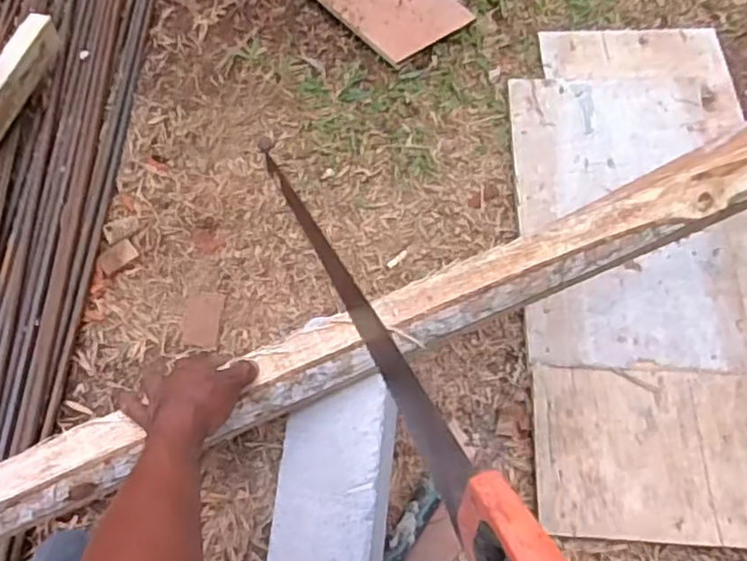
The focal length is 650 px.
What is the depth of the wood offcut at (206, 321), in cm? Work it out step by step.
Opposite edges: (203, 291), (203, 350)
Actual size ≈ 8.7 cm
Size in the image = 350 − 291 = 59 px
Depth = focal length × actual size / size in the image = 650 × 8.7 / 59 = 95.8 cm
